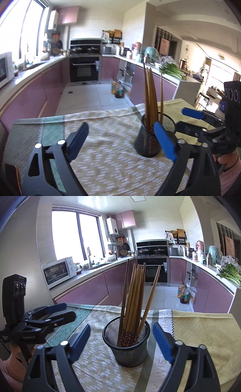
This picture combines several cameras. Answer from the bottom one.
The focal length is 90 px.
Checking: how far is the microwave at pixel column 59, row 271 from my camera right now, in cm? -> Approx. 77.2 centimetres.
what's the real distance the point at column 54, row 246 to the patterned tablecloth at pixel column 93, row 365
[cm] -> Approx. 147.2 centimetres.
How far is the patterned tablecloth at pixel column 93, row 365 from where the picture was taken, in cm? -> Approx. 19.0 centimetres.
Depth difference? the point at column 86, row 244 vs. the point at column 100, row 296. [cm] -> Approx. 51.0 centimetres.
What depth does the camera see the point at column 123, row 268 at, in cm? -> Approx. 173.9 centimetres.
What depth would a depth sensor at the camera report for the point at column 171, row 295, in cm? -> Approx. 179.4 centimetres.
From the camera's viewpoint, is the point at column 185, row 332 closer in than the point at column 54, row 246? -> Yes.
the depth at the point at column 80, row 286, in cm? -> Approx. 83.4 centimetres.
